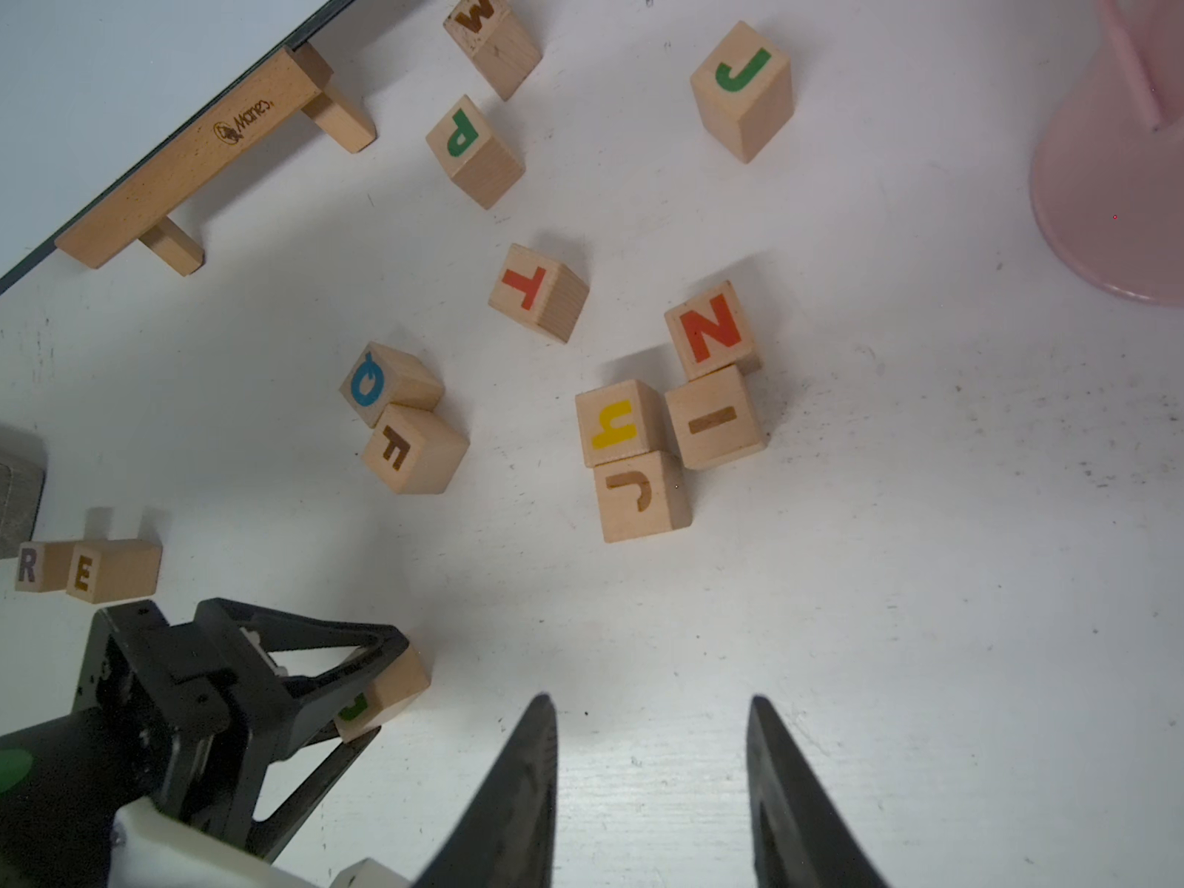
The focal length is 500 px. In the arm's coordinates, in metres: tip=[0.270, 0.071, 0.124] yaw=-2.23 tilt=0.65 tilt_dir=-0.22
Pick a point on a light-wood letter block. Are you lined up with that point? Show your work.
Light-wood letter block: pixel (714, 411)
Where the gripper would land if lowered vertically: (743, 607)
Offset right in the picture ~ -0.006 m
Offset up in the picture ~ 0.071 m
Picture right, in the arm's axes = (cos(yaw), sin(yaw)) = (cos(-2.23), sin(-2.23)) = (-0.612, -0.790)
Picture up, in the arm's axes = (-sin(yaw), cos(yaw)) = (0.790, -0.612)
Move = offset right * picture right + offset up * picture up = -0.006 * (-0.612, -0.790) + 0.071 * (0.790, -0.612) = (0.060, -0.039) m
New position = tip + move = (0.270, 0.071) + (0.060, -0.039) = (0.330, 0.032) m
Length of the move = sqrt(0.060**2 + (-0.039)**2) = 0.072 m
Lined up (within 0.02 m)? 0.072 >= 0.02, so no
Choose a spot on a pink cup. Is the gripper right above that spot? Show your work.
Pink cup: pixel (1168, 208)
Where the gripper would land if lowered vertically: (743, 607)
Offset right in the picture ~ 0.146 m
Offset up in the picture ~ 0.133 m
Picture right, in the arm's axes = (cos(yaw), sin(yaw)) = (cos(-2.23), sin(-2.23)) = (-0.612, -0.790)
Picture up, in the arm's axes = (-sin(yaw), cos(yaw)) = (0.790, -0.612)
Move = offset right * picture right + offset up * picture up = 0.146 * (-0.612, -0.790) + 0.133 * (0.790, -0.612) = (0.016, -0.197) m
New position = tip + move = (0.270, 0.071) + (0.016, -0.197) = (0.286, -0.126) m
Length of the move = sqrt(0.016**2 + (-0.197)**2) = 0.198 m
Lined up (within 0.02 m)? 0.198 >= 0.02, so no
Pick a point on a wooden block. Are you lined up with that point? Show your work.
Wooden block: pixel (744, 94)
Where the gripper would land if lowered vertically: (743, 607)
Offset right in the picture ~ 0.007 m
Offset up in the picture ~ 0.190 m
Picture right, in the arm's axes = (cos(yaw), sin(yaw)) = (cos(-2.23), sin(-2.23)) = (-0.612, -0.790)
Picture up, in the arm's axes = (-sin(yaw), cos(yaw)) = (0.790, -0.612)
Move = offset right * picture right + offset up * picture up = 0.007 * (-0.612, -0.790) + 0.190 * (0.790, -0.612) = (0.146, -0.122) m
New position = tip + move = (0.270, 0.071) + (0.146, -0.122) = (0.416, -0.051) m
Length of the move = sqrt(0.146**2 + (-0.122)**2) = 0.190 m
Lined up (within 0.02 m)? 0.190 >= 0.02, so no
